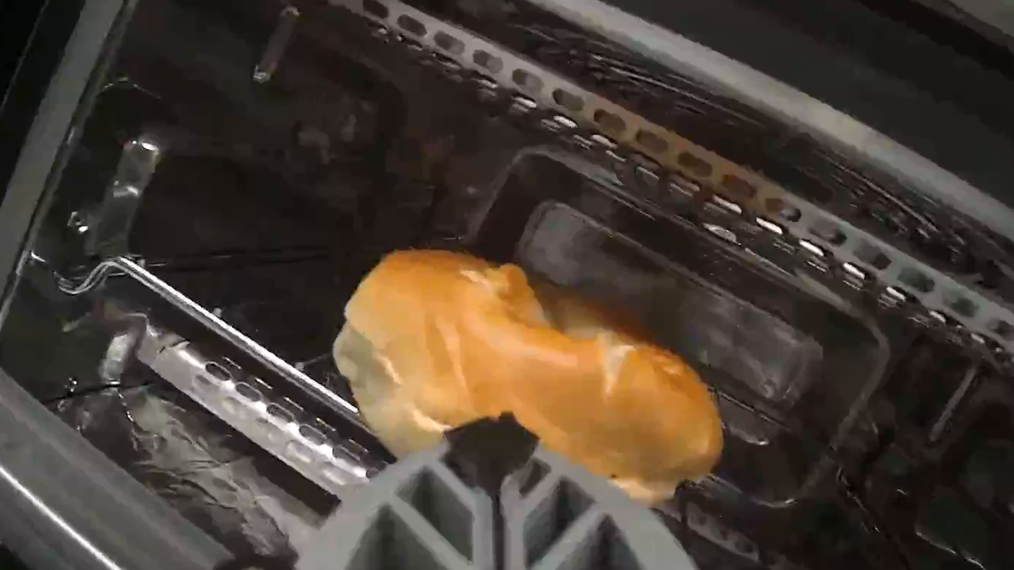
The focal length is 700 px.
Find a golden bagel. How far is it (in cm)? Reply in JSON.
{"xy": [528, 370], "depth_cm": 13.5}
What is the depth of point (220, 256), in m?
0.25
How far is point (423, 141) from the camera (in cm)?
38.3
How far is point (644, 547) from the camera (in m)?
0.08
